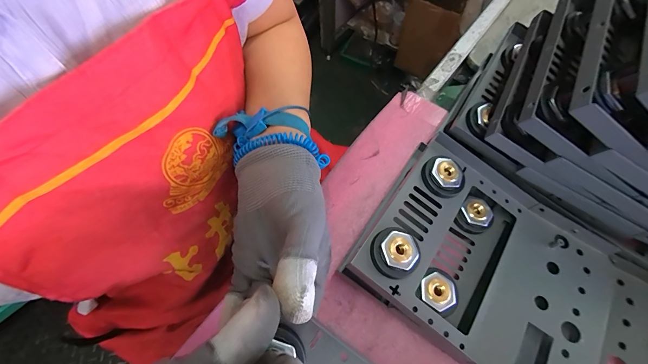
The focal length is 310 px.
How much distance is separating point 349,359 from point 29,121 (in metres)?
0.21

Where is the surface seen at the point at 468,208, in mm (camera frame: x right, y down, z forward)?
(131, 24, 279)

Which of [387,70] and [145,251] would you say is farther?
[387,70]

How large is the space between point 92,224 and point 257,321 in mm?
139

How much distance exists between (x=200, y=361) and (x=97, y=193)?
5.05 inches

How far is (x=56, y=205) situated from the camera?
187 mm

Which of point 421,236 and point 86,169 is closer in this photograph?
point 86,169

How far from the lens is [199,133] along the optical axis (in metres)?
0.23

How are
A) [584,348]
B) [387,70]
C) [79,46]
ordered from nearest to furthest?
[79,46] < [584,348] < [387,70]

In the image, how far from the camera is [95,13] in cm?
17.4

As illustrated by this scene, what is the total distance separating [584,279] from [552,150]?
0.12 m

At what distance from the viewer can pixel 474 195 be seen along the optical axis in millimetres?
286

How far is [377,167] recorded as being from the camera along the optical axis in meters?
0.33

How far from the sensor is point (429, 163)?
0.899 ft

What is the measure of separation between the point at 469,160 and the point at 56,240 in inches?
12.77

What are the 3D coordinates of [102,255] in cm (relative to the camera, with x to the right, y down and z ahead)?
(-15.5, 5.2, 21.6)

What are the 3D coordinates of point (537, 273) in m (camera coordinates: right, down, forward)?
(0.178, 0.076, 0.257)

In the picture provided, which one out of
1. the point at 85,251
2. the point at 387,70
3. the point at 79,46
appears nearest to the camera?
the point at 79,46

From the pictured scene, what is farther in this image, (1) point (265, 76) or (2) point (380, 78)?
(2) point (380, 78)

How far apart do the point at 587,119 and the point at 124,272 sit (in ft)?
1.12

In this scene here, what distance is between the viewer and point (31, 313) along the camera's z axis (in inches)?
39.67

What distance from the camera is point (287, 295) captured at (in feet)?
0.52

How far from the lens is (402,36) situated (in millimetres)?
1187
